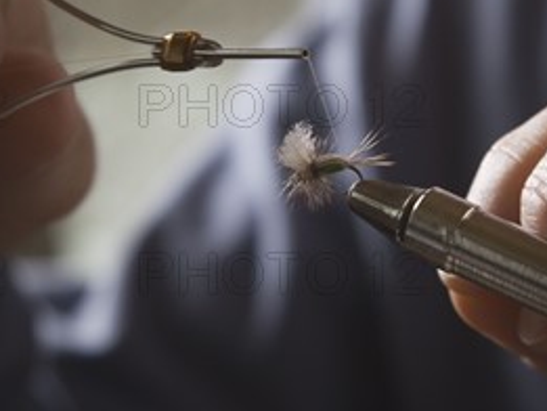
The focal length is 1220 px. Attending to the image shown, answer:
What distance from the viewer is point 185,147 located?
2.83ft

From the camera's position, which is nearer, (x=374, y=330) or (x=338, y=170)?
(x=338, y=170)

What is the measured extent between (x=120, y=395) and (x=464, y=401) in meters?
0.19

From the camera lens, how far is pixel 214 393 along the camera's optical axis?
679 mm

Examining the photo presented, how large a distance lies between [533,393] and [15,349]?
27cm

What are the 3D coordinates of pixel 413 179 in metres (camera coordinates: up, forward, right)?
(0.01, 0.55, 0.06)

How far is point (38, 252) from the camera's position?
83 cm

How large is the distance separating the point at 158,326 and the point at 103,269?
0.24ft

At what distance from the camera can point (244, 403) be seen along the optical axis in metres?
0.68

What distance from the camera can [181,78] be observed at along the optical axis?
69 centimetres

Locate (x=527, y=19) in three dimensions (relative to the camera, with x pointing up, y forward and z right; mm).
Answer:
(100, 647, 137)

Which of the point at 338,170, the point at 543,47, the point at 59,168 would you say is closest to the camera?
the point at 338,170

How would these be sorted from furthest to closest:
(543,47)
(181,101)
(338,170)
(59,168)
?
(181,101) > (543,47) > (59,168) > (338,170)

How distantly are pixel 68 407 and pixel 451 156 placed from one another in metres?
0.26

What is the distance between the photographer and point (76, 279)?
0.74 metres

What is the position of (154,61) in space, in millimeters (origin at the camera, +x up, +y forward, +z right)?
(41, 350, -34)

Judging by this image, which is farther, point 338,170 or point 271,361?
point 271,361

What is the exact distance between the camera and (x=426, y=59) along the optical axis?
2.17 ft

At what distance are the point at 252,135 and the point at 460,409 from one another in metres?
0.19

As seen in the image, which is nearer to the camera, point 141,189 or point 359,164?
point 359,164

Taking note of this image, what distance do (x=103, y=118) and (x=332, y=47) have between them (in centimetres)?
18

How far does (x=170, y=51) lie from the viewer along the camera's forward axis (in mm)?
346

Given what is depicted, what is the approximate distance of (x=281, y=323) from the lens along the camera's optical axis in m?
0.68
